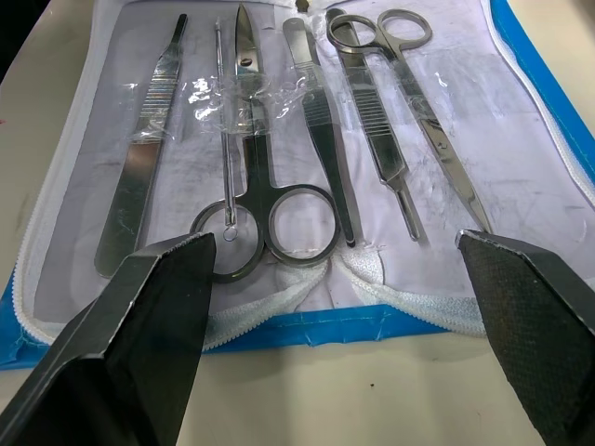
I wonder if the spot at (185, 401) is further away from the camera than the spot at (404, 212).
no
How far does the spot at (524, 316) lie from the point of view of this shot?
approximately 7.4 cm
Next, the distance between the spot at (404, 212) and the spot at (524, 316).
approximately 4.2 cm
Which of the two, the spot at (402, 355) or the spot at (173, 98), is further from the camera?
the spot at (173, 98)
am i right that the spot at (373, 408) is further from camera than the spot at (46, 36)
no
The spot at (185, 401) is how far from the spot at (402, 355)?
approximately 5.1 cm
